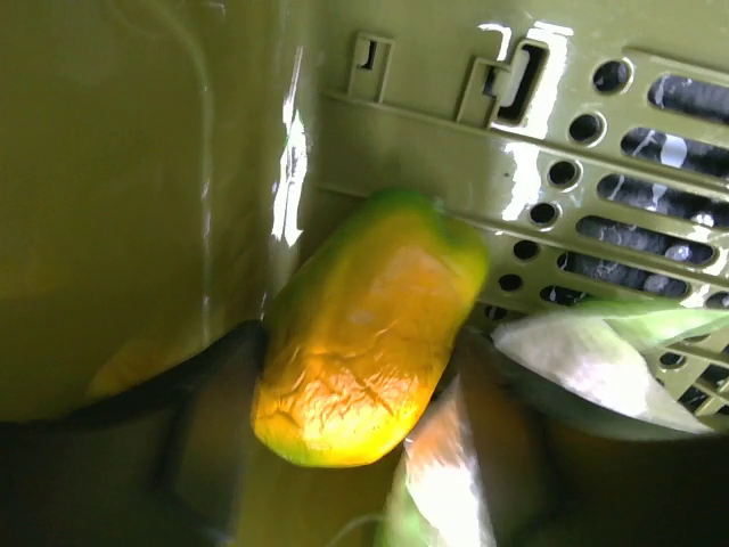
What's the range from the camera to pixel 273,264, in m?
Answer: 0.178 m
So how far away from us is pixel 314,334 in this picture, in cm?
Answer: 12.5 cm
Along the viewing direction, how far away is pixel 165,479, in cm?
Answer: 6.7 cm
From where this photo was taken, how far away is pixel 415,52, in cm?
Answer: 13.7 cm
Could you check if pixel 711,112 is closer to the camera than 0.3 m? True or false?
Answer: True
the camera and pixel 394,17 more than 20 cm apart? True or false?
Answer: False
